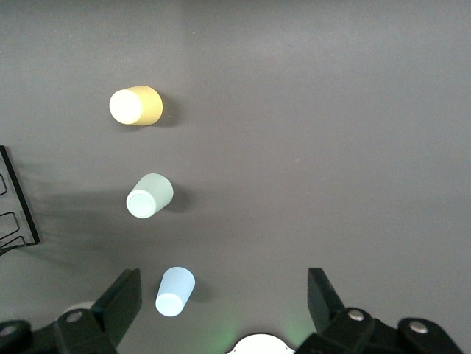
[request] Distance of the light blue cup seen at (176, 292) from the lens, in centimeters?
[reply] 58.1cm.
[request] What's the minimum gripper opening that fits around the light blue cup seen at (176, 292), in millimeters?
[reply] Close to 68mm.
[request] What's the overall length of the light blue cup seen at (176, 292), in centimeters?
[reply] About 10.4cm, I think.
